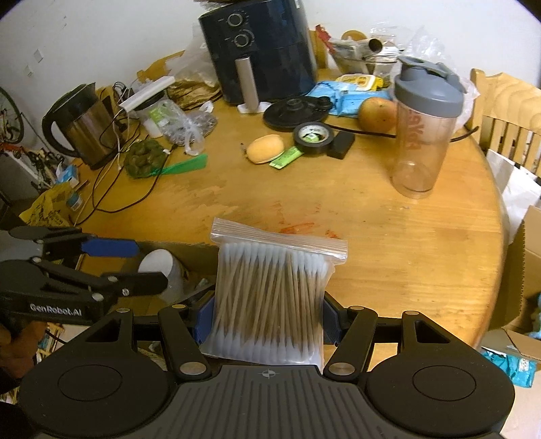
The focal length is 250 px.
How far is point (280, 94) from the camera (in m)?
0.565
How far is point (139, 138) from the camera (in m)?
0.692
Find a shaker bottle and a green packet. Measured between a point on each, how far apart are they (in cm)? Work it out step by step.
Shaker bottle: at (429, 93), depth ~ 19.9 cm
Green packet: at (290, 154), depth ~ 43.2 cm
Difference across the image ~ 13.5 cm
Depth difference = 43.2 - 19.9 = 23.3 cm
Distance = sqrt(difference across the image**2 + depth difference**2) = sqrt(13.5**2 + 23.3**2) = 26.9 cm
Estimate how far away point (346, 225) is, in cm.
33.6
